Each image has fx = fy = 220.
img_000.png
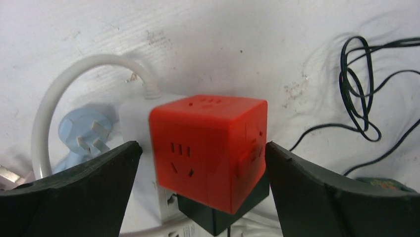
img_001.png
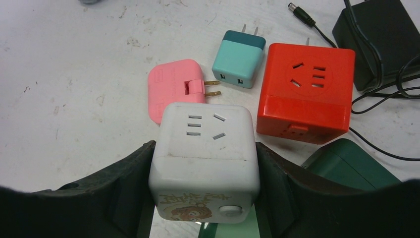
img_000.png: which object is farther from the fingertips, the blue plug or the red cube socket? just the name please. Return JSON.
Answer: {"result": "blue plug"}
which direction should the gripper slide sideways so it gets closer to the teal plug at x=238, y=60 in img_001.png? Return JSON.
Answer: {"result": "right"}
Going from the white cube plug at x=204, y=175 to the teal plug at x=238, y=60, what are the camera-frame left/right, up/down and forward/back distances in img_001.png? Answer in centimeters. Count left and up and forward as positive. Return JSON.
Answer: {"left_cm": -2.9, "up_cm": 8.0, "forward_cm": 9.5}
